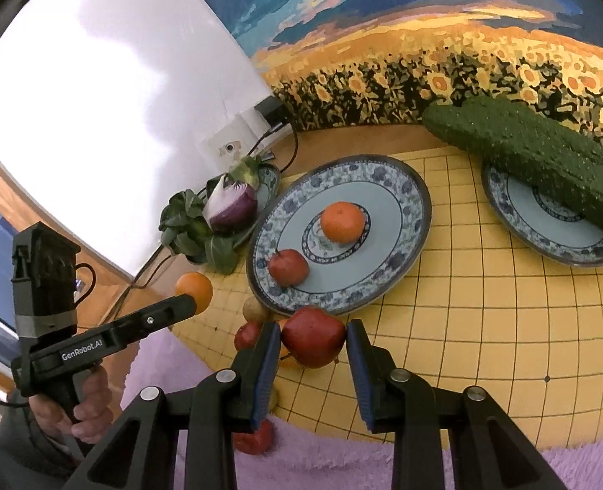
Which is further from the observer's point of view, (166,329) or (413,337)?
(166,329)

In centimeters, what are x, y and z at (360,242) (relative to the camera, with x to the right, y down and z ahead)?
(4.8, -0.2, 20.6)

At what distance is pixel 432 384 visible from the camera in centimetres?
12.0

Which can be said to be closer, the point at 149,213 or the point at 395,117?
the point at 395,117

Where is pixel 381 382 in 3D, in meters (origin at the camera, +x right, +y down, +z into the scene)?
(0.026, 0.044, 0.072)

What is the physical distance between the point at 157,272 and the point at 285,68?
41.6cm

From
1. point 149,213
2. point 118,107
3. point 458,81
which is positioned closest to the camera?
point 458,81

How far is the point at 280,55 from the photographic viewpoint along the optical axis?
300 millimetres

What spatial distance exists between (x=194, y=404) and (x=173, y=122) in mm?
450

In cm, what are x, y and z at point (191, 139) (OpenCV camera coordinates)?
(-19.7, -19.0, 40.3)

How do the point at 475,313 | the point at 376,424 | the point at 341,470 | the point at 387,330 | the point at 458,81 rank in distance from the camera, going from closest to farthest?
the point at 376,424 → the point at 341,470 → the point at 475,313 → the point at 387,330 → the point at 458,81

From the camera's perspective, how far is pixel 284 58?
0.992ft

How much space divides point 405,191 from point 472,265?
0.09m

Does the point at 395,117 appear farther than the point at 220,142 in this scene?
No

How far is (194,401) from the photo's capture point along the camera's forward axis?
2.43 inches

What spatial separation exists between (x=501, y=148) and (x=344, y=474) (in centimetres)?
23.6

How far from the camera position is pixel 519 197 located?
14.3cm

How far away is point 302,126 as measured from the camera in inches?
16.45

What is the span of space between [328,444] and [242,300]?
16.4cm

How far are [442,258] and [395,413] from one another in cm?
13.1

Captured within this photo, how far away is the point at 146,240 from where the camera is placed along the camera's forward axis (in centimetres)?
47.8

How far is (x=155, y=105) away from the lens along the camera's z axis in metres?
0.34

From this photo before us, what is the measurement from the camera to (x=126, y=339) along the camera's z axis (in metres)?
0.13
